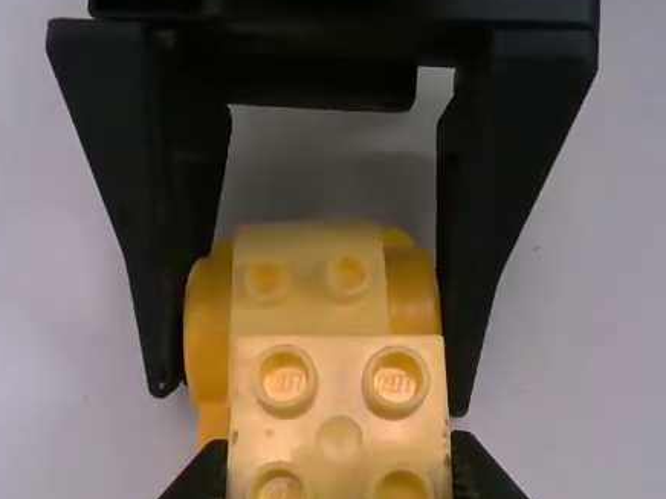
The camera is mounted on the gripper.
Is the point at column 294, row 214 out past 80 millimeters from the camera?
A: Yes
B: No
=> A
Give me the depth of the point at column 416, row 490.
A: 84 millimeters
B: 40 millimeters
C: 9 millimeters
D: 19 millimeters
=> A
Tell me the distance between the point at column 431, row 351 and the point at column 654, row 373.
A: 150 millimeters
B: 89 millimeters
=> B
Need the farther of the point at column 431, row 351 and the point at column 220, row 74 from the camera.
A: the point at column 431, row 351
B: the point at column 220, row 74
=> B
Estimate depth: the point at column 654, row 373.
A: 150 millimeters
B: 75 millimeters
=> A
